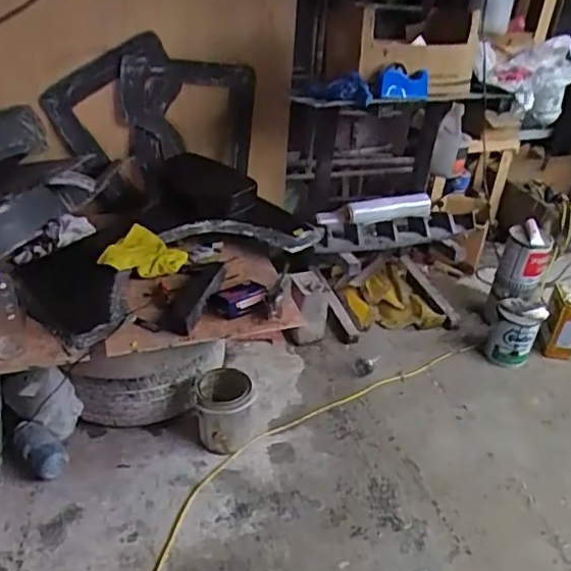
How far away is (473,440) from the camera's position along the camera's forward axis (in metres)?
1.976

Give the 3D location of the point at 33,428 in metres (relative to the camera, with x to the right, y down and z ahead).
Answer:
(-0.759, 0.431, 1.803)

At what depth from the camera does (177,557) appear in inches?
61.28

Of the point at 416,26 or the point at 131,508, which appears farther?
the point at 416,26

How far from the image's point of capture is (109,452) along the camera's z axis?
183.4 centimetres

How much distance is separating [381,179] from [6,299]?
189.8cm

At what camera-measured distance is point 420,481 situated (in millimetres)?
1809

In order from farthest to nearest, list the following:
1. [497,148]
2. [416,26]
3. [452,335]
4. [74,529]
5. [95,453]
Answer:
1. [497,148]
2. [452,335]
3. [416,26]
4. [95,453]
5. [74,529]

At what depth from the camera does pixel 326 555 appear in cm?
159.8

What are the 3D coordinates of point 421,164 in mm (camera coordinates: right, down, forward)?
(591, -525, 2614)

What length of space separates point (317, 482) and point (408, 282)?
114.3cm

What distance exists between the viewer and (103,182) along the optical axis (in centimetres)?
217.1

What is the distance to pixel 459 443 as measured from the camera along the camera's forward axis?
6.435 ft

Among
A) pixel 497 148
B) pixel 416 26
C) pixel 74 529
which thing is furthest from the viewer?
pixel 497 148

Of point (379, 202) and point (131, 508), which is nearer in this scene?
point (131, 508)

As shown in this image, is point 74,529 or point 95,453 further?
point 95,453

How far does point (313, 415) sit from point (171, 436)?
46.9 cm

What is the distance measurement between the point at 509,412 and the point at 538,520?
436mm

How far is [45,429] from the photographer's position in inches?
71.92

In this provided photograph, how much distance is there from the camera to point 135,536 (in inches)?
62.97

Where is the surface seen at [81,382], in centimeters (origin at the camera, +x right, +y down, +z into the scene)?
(-63.0, 30.0, 184.8)

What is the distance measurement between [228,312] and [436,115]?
1.223m

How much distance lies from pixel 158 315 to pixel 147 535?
0.597m
